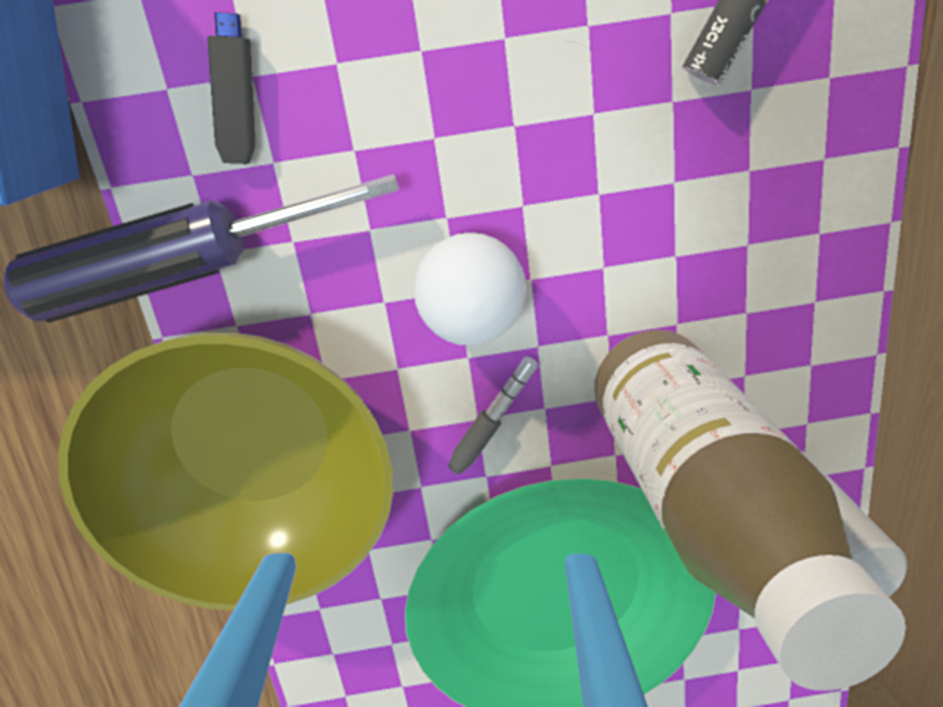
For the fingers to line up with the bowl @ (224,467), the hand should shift 94 mm left.
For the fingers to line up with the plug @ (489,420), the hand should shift 15 mm right.
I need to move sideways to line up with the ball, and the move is 7 mm right.
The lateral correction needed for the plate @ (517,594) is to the right.
